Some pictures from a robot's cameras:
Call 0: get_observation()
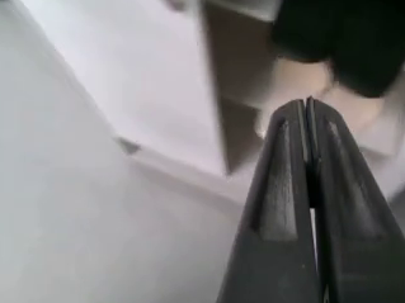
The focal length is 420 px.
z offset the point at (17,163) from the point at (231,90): 416 mm.
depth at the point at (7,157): 1092 mm.
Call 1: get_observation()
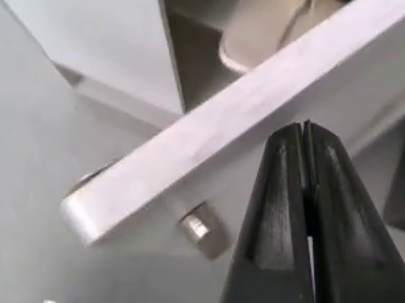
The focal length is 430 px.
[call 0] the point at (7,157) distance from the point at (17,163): 30 mm.
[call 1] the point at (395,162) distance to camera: 931 mm.
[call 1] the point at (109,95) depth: 930 mm.
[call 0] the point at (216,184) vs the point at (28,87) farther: The point at (28,87).
